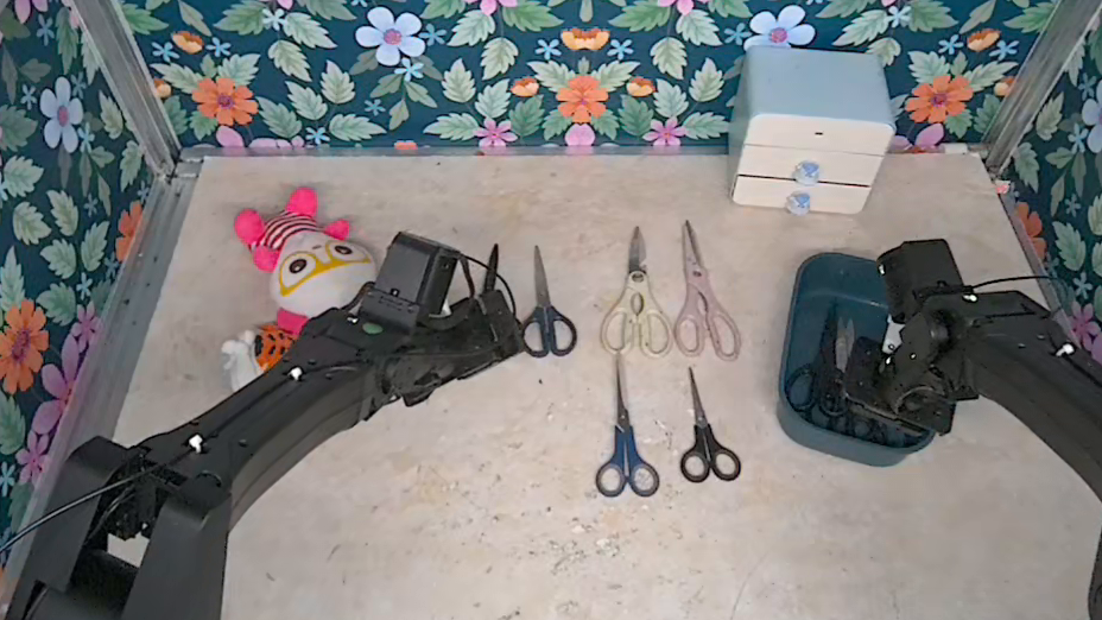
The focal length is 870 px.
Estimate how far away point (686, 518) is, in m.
0.90
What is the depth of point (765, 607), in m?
0.85
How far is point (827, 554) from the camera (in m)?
0.88
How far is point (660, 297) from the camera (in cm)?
107.7
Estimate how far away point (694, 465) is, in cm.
93.8
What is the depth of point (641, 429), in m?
0.97
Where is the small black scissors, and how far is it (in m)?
(705, 456), 0.938 m
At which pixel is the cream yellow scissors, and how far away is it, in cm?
(637, 318), 104.1 cm
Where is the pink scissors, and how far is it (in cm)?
(703, 323), 105.2 cm
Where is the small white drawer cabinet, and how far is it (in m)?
(808, 127), 1.060 m
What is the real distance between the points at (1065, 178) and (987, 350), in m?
0.64
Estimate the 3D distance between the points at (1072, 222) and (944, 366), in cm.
58.1
